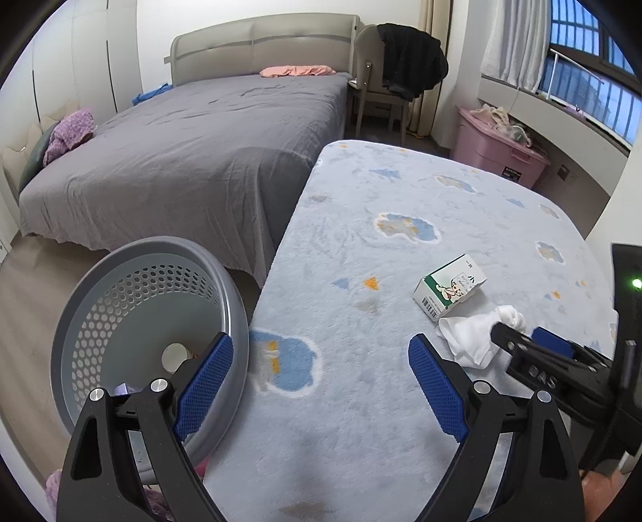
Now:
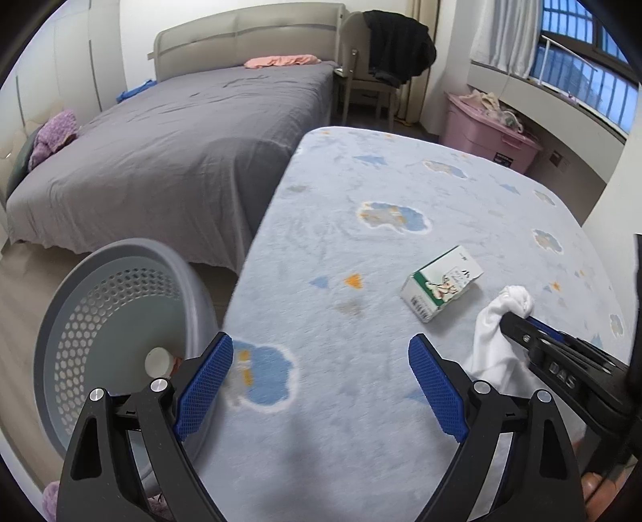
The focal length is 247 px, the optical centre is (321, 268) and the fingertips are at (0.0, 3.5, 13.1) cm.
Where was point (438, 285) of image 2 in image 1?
[446, 288]
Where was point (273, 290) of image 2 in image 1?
[299, 289]
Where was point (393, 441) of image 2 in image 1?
[405, 425]
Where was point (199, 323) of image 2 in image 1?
[232, 315]
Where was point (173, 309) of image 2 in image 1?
[195, 305]
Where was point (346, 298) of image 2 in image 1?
[364, 298]
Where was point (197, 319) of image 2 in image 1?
[230, 311]
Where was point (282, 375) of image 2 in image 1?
[307, 363]
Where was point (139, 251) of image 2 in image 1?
[167, 248]
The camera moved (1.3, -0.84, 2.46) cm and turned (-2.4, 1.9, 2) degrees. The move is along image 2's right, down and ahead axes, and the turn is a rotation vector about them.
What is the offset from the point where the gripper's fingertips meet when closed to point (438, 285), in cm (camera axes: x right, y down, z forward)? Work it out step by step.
Same point in image 1: (446, 288)
Lens distortion: small
Without the rotation = (446, 288) rotated by (2.4, -1.9, -2) degrees = (436, 273)
Shift in y = 273 - 285 = -12 px
Pixels from centre = 273 - 268 = 5 px
Depth = (focal length * move down - pixels from centre * move ahead) / shift = (247 * (-0.84) - 5 * 2.46) / (-12) = (-207.48 - 12.3) / (-12) = -219.78 / (-12) = 18.3 cm
Right of the camera ≈ 9.5 cm
Down from the camera ≈ 1.3 cm
From the fingertips = (right, down, depth) - fingertips = (9.5, 1.3, 18.3) - (0.0, 3.5, 13.1) = (9.5, -2.2, 5.2) cm
Would the fingertips close on that exact spot? no
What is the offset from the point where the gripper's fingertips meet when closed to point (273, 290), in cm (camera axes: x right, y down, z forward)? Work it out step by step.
Same point in image 1: (299, 289)
Lens distortion: small
Without the rotation = (299, 289) rotated by (2.4, -1.9, -2) degrees = (291, 280)
Shift in x = 291 - 273 = 18 px
Pixels from centre = 291 - 321 = -30 px
Depth = (focal length * move right - pixels from centre * move ahead) / shift = (247 * 1.3 - (-30) * 2.46) / 18 = (321.1 - (-73.8)) / 18 = 394.9 / 18 = 21.9 cm
Right of the camera = (x - centre x) * depth / focal length = (273 - 321) * 21.9 / 247 = -4.3 cm
Down from the camera = (y - centre y) * depth / focal length = (290 - 268) * 21.9 / 247 = 2.0 cm
From the fingertips = (right, down, depth) - fingertips = (-4.3, 2.0, 21.9) - (0.0, 3.5, 13.1) = (-4.3, -1.5, 8.8) cm
Would the fingertips close on that exact spot? no
